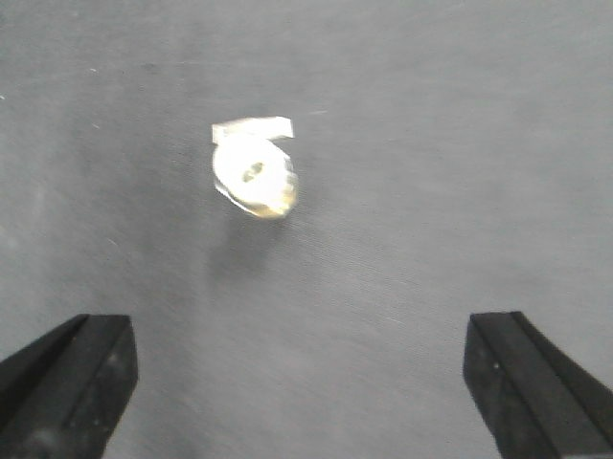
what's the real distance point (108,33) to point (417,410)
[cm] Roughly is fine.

approximately 34 cm

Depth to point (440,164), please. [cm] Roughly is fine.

approximately 32 cm

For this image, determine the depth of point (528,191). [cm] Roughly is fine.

approximately 32 cm

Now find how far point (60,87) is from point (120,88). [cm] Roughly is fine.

approximately 4 cm

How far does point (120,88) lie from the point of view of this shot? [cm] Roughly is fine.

approximately 34 cm

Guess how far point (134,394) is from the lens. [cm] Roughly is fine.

approximately 32 cm

